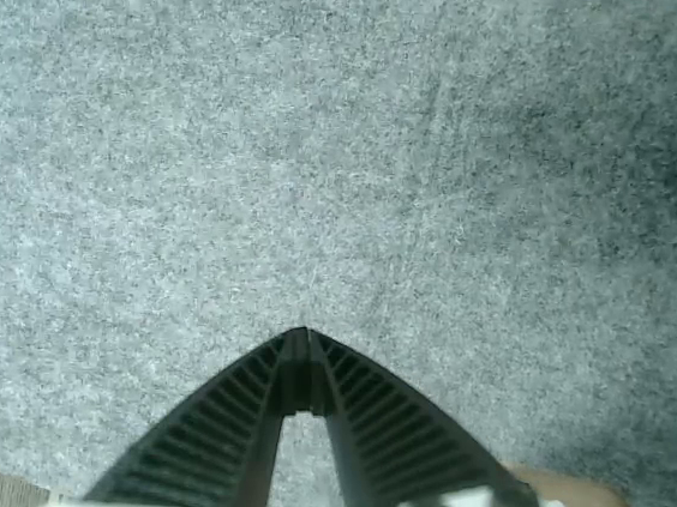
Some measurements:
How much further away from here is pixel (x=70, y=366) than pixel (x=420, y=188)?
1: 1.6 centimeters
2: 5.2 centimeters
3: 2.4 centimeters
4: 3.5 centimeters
4: 3.5 centimeters
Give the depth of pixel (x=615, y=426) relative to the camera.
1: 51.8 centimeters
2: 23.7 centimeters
2: 23.7 centimeters
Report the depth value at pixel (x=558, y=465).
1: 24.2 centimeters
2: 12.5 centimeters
1: 24.2 centimeters
